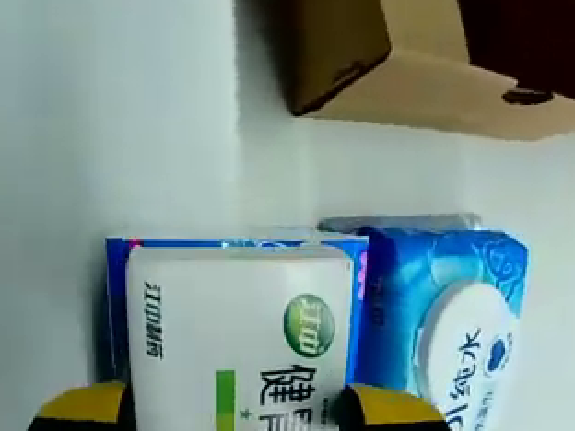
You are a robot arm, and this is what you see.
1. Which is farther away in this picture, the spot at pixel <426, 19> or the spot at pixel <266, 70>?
the spot at pixel <426, 19>
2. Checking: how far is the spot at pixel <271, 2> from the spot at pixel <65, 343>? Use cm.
roughly 21.1 cm
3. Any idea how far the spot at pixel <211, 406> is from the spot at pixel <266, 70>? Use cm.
roughly 16.0 cm
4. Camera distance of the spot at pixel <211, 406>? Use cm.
roughly 9.5 cm
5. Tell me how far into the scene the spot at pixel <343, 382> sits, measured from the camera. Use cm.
roughly 10.7 cm
